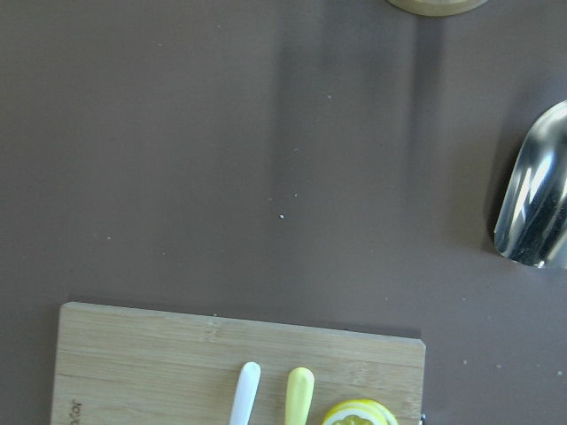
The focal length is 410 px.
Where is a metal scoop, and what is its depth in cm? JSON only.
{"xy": [530, 232], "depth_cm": 34.3}
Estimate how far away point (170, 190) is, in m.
0.39
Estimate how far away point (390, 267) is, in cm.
36.9
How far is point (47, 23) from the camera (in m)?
0.40
